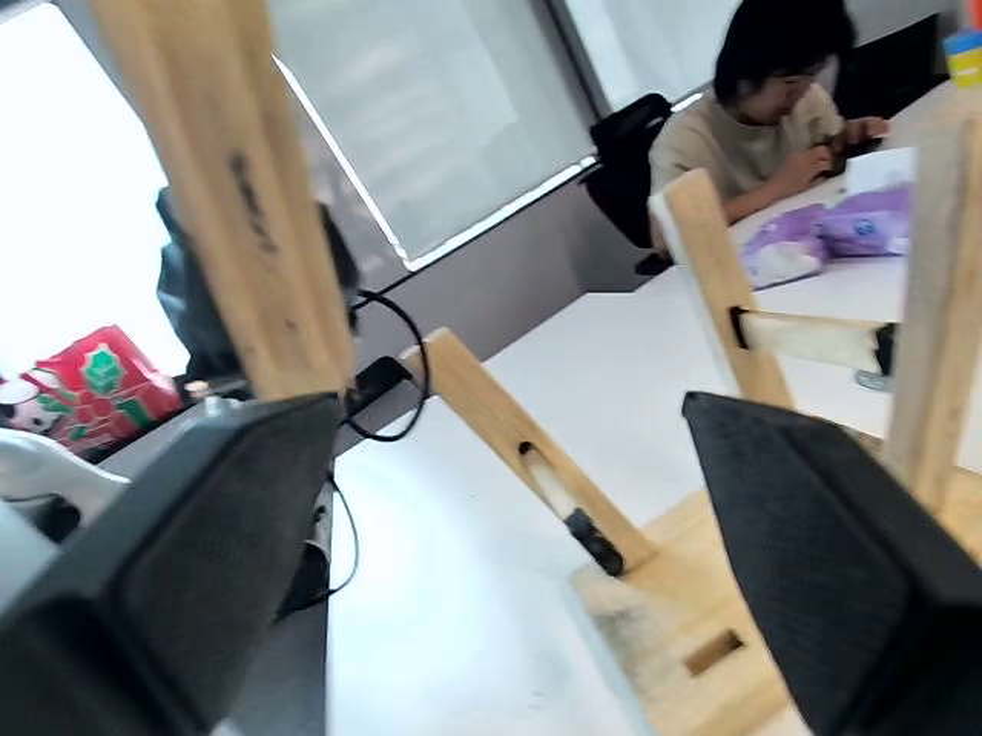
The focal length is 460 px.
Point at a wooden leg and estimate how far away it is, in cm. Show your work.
Location: (479, 399)
Opposite edges: (515, 471), (549, 438)
Span in the image = √((549 - 515)² + (471 - 438)²) = 47 px
Real span ≈ 3.1 cm
Distance = focal length × real span / span in the image = 460 × 3.1 / 47 = 30.3 cm
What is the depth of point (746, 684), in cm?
23.9
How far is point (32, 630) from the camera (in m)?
0.042
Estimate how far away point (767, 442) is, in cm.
7.0
